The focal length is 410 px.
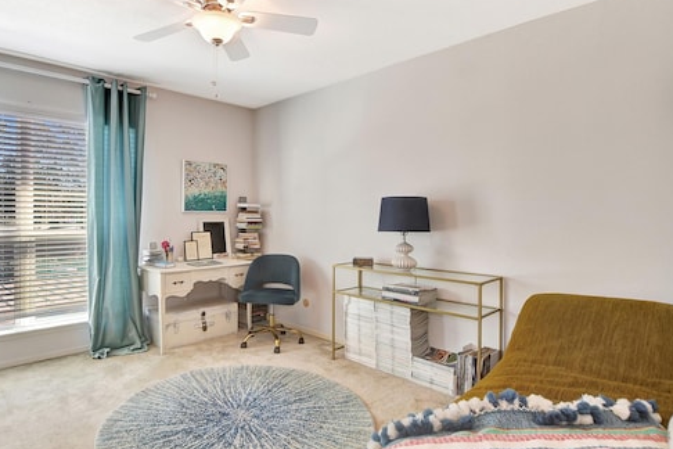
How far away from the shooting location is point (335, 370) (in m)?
3.28

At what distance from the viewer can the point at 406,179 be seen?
11.2ft

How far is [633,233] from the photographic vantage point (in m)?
2.44

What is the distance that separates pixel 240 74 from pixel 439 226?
7.00ft

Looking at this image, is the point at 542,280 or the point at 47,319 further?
the point at 47,319

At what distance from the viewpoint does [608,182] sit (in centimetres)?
250

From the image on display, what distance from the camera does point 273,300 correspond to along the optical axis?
12.0 ft

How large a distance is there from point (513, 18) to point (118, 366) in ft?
12.6

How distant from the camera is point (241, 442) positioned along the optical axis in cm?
221

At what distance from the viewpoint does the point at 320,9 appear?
2.40 metres

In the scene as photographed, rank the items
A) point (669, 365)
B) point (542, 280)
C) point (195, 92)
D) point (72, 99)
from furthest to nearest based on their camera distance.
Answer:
point (195, 92)
point (72, 99)
point (542, 280)
point (669, 365)

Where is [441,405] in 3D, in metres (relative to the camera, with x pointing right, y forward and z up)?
(0.65, 2.74, -1.15)

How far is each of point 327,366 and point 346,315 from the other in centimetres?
45

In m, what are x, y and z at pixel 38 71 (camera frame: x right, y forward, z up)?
(-2.45, 3.04, 1.26)

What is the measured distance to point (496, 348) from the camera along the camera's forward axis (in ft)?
9.69

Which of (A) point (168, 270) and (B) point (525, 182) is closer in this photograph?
(B) point (525, 182)

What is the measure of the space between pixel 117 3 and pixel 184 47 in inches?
27.1

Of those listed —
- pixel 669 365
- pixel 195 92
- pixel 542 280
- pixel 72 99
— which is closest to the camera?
pixel 669 365

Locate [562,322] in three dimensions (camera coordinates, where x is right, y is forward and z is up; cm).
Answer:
(119, 233, -51)

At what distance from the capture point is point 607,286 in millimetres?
2522

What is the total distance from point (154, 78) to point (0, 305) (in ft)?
7.64

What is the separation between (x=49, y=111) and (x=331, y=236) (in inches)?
108

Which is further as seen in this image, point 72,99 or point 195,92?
point 195,92
